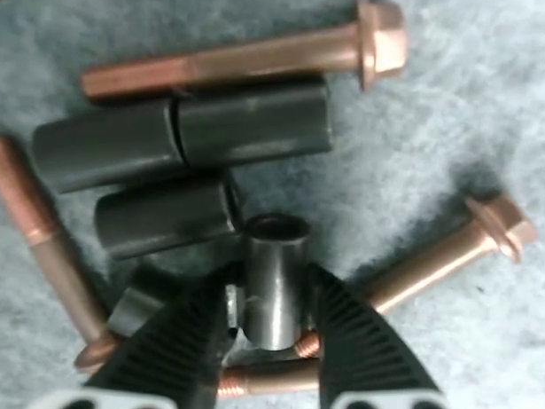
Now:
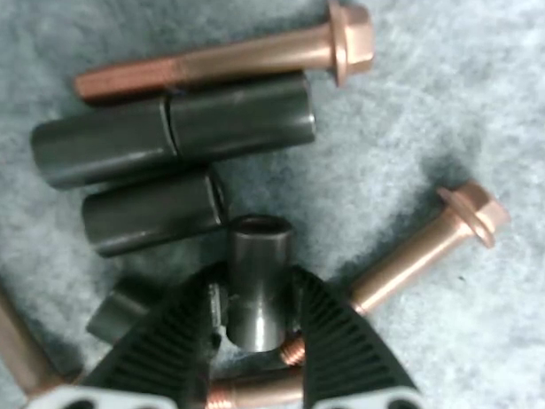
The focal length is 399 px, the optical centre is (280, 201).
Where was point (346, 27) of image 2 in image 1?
[376, 33]
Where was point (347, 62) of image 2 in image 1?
[375, 70]
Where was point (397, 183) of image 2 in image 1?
[419, 189]
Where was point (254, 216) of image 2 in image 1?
[270, 217]
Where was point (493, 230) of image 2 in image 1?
[520, 246]
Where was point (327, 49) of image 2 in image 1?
[353, 53]
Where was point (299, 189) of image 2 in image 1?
[315, 192]
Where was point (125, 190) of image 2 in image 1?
[136, 195]
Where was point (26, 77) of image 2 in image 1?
[28, 71]
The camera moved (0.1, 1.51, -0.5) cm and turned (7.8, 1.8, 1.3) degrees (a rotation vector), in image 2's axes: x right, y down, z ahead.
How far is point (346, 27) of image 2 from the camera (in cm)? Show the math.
Match in image 1: (376, 33)
Lens distortion: small
Without the rotation = (376, 33) rotated by (-7.8, -1.8, -1.3) degrees = (356, 93)
Shift in y = 93 - 27 = 66 px
Pixels from centre = 93 - 201 = -108 px
Depth = (focal length * move down - pixels from centre * move ahead) / shift = (399 * 1.51 - (-108) * (-0.5)) / 66 = (602.49 - 54) / 66 = 548.49 / 66 = 8.3 cm
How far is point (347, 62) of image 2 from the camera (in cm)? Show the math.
Match in image 1: (375, 70)
Lens distortion: small
Without the rotation = (375, 70) rotated by (-7.8, -1.8, -1.3) degrees = (357, 127)
Shift in y = 127 - 62 = 65 px
Pixels from centre = 127 - 201 = -74 px
Depth = (focal length * move down - pixels from centre * move ahead) / shift = (399 * 1.51 - (-74) * (-0.5)) / 65 = (602.49 - 37) / 65 = 565.49 / 65 = 8.7 cm
